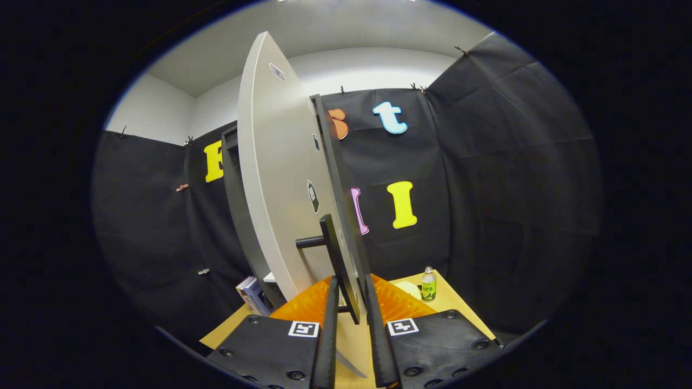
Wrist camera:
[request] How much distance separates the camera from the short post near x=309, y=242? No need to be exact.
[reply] 5 in
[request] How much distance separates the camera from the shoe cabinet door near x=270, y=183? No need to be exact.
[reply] 5 in
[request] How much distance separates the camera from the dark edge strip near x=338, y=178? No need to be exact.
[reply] 17 in
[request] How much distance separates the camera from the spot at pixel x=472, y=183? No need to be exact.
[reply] 32 in
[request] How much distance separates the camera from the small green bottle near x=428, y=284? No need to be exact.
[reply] 23 in
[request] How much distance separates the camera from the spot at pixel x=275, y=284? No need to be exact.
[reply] 22 in
